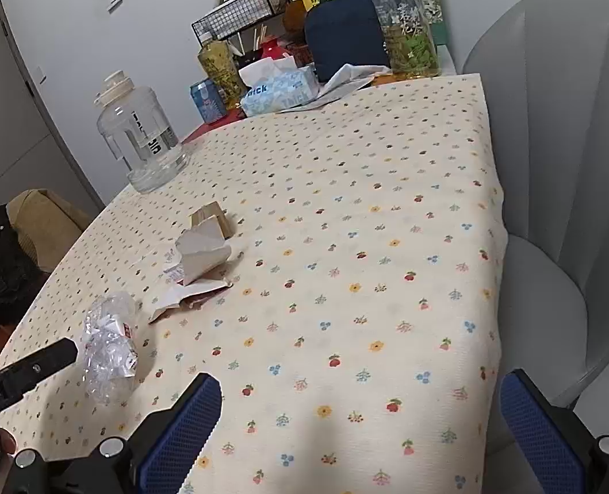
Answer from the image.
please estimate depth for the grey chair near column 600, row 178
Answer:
around 357mm
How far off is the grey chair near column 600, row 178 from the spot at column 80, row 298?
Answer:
around 733mm
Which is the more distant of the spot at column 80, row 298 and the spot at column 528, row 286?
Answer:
the spot at column 528, row 286
